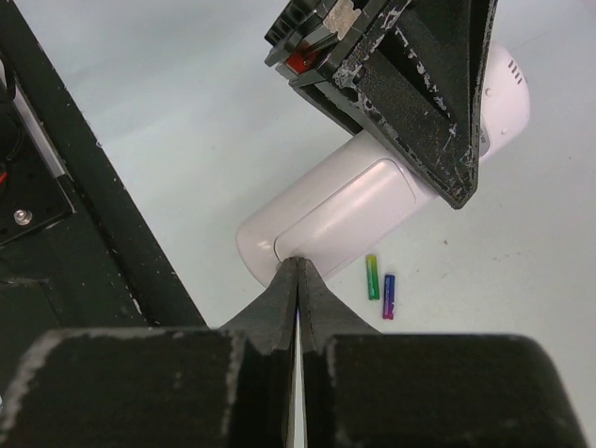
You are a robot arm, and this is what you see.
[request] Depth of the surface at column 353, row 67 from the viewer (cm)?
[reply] I'd estimate 11.3 centimeters.
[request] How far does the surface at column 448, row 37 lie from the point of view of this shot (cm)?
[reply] Maybe 12.5 centimeters.
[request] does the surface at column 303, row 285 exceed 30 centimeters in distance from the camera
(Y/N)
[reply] N
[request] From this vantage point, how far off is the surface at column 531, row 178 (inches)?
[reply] I'd estimate 16.9 inches.
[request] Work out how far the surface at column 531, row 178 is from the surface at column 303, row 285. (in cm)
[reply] Estimated: 42.7 centimeters.
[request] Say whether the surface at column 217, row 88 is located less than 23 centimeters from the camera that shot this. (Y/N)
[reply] N
